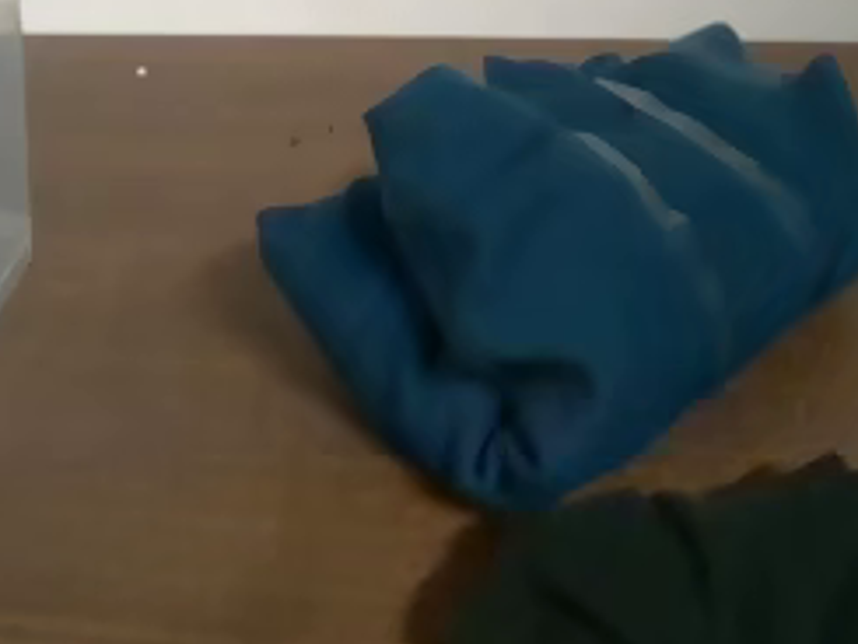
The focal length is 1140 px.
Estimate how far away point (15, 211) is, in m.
0.41
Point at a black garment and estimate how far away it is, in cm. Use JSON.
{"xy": [663, 603], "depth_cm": 25.6}
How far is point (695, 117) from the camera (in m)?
0.39
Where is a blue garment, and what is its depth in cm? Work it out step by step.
Pixel: (614, 208)
Endpoints: (482, 84), (711, 389)
Size in the image = √((711 - 482)² + (389 - 84)²) = 381 px
Real size ≈ 10.9 cm
Depth = focal length · real size / size in the image = 1140 · 10.9 / 381 = 32.6 cm
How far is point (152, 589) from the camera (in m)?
0.30
